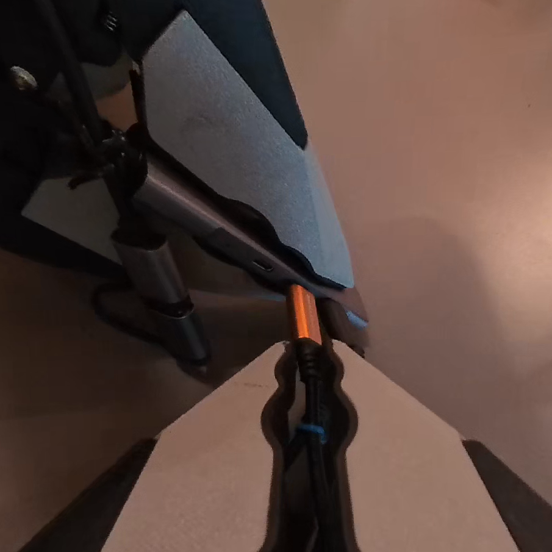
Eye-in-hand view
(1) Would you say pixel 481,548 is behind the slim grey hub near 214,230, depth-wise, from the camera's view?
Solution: no
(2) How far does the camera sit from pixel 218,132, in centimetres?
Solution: 13.0 cm
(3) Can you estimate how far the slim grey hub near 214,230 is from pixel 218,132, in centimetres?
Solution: 2.4 cm
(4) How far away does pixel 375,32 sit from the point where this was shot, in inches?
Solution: 11.2 in
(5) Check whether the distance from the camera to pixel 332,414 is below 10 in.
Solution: yes
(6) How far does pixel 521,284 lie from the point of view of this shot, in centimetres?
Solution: 25.0 cm
